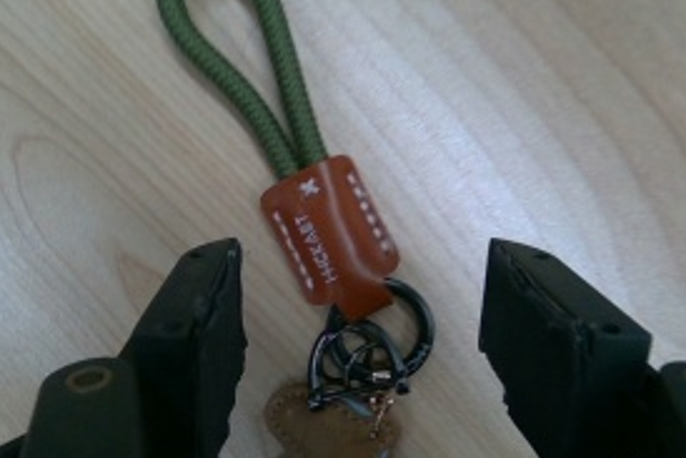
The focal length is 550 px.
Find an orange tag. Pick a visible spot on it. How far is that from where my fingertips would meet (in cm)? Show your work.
Where the fingertips would meet: pixel (360, 281), depth ≈ 11.2 cm
Orange tag: pixel (319, 208), depth ≈ 13.3 cm
Ahead = object depth − fingertip depth = 13.3 − 11.2 = 2.1 cm
Right of the fingertips ≈ -0.8 cm
Down from the fingertips ≈ -1.6 cm
Straight-line distance = √(ahead² + right² + down²) = √(2.1² + (-0.8)² + (-1.6)²) = 2.8 cm
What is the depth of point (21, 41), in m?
0.148
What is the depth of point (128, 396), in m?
0.064
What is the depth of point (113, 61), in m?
0.147
